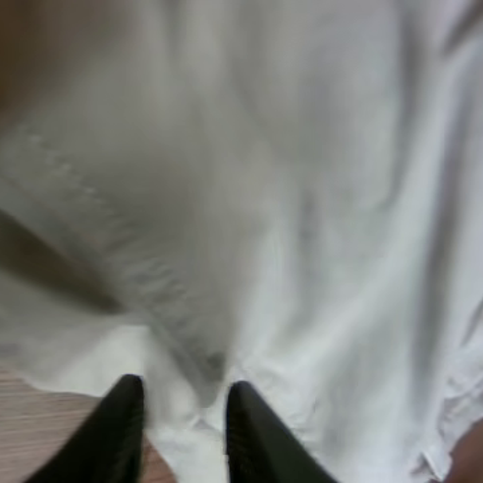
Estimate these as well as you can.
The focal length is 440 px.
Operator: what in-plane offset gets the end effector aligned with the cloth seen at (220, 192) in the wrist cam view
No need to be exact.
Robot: Shift 1 centimeter right and 3 centimeters up.
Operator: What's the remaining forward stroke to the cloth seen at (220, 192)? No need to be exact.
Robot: 5 centimeters along the approach axis.
